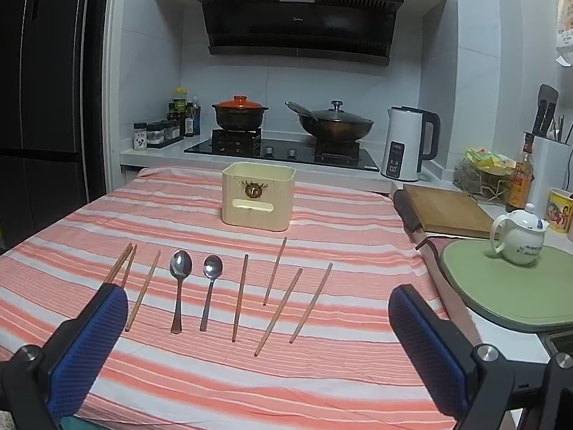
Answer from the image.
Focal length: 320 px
1. How far is it from the kettle at 404,156 over to the wooden cutting board at 444,212 (centimeters)? Answer in a sentence.
That's roughly 34.3 cm.
2. Tell me if the cream utensil box at 257,193 is wider than 7.4 cm. Write 1 for yes and 0 for no.
1
3. how far the white teapot at 519,242 from the cream utensil box at 257,193
Measure in centimeters. Tell me briefly.
About 56.4 cm apart.
4. What's the distance from my viewpoint to the wooden cutting board at 444,212 (centimeters)? Tell me briefly.
Maybe 67.4 cm.
